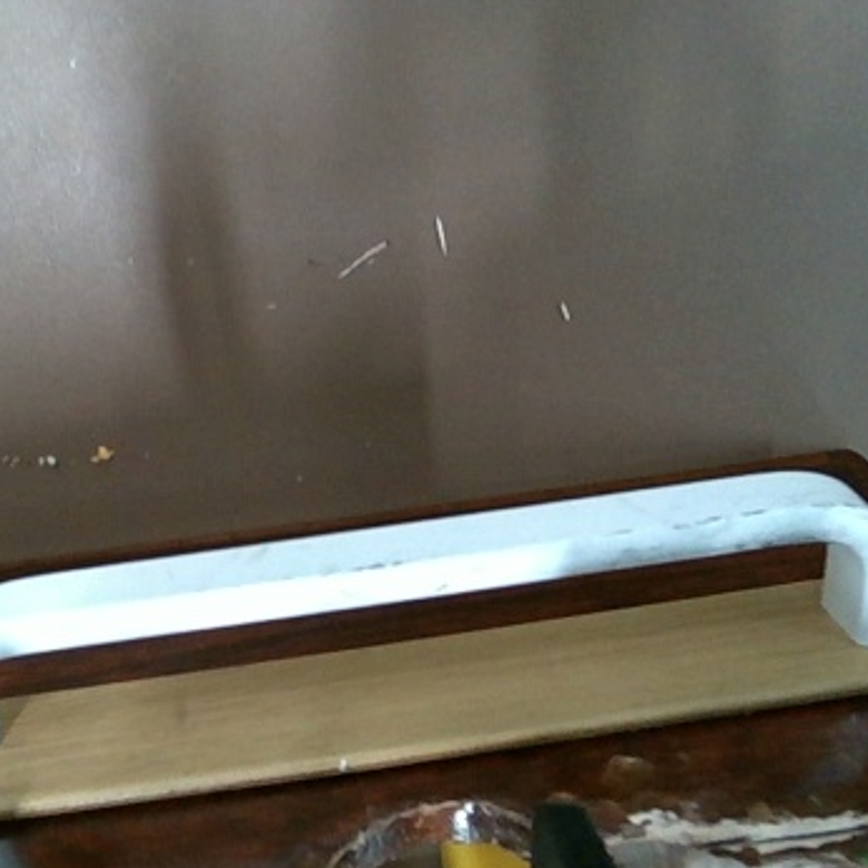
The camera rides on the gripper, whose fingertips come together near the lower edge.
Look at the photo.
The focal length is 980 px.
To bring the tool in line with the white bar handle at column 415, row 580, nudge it right.
